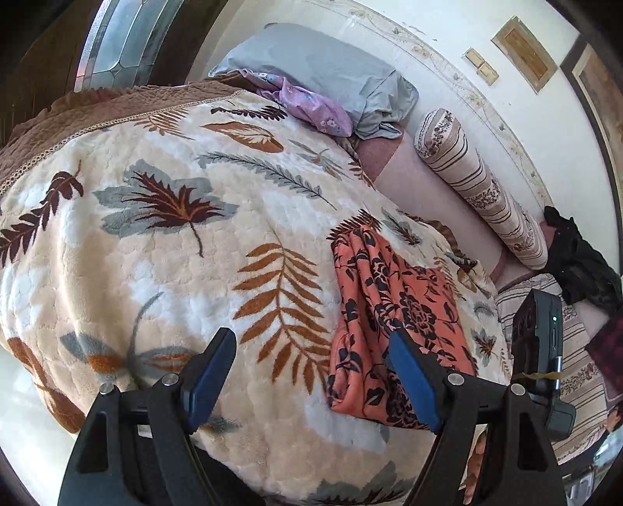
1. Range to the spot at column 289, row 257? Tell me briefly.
Looks like 10.2in.
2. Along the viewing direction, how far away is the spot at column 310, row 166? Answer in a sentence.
It's roughly 17.7in from the lens.
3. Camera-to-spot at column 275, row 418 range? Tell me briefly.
6.0in from the camera.
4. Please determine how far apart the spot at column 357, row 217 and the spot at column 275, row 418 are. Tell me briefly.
Around 14.6in.
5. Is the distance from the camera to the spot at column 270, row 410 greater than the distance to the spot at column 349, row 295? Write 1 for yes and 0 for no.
0
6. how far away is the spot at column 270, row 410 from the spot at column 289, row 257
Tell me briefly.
6.3in or so.
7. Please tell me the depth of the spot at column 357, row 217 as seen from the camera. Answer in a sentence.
It's 17.2in away.
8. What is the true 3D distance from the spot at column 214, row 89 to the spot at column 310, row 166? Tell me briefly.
Roughly 14.1in.
